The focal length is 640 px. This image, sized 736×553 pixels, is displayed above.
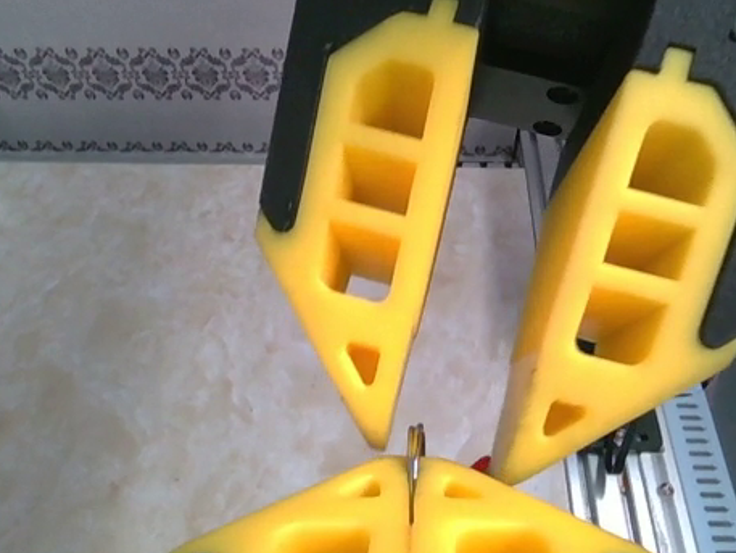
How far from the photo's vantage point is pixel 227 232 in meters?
0.686

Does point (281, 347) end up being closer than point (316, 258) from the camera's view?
No

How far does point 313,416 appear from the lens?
546 mm

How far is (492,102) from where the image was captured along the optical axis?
0.139m

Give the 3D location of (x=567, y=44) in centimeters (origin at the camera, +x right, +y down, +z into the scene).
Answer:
(3.8, -4.4, 11.6)

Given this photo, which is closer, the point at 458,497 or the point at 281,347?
the point at 458,497

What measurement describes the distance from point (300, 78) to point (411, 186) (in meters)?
0.023

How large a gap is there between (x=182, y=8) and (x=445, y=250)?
0.384 metres

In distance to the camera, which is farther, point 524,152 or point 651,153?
point 524,152

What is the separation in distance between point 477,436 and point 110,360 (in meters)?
0.337

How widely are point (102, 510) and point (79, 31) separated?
0.515m

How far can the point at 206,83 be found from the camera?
0.759m

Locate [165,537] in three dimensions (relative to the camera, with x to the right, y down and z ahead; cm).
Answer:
(-15.3, 19.7, 49.1)

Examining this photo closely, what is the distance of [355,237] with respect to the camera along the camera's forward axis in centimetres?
9.8

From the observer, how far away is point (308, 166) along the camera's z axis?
0.308 feet

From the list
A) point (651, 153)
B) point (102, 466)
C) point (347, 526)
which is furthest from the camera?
point (102, 466)

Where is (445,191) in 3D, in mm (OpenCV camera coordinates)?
(11, -12, 92)

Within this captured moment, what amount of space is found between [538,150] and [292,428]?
0.435 m

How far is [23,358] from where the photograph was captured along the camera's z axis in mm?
600

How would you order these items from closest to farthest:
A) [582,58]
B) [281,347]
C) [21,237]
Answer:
[582,58] < [281,347] < [21,237]

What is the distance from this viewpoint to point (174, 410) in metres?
0.558

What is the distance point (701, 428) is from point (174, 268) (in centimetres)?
51.5

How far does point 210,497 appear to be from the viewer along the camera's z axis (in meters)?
0.508
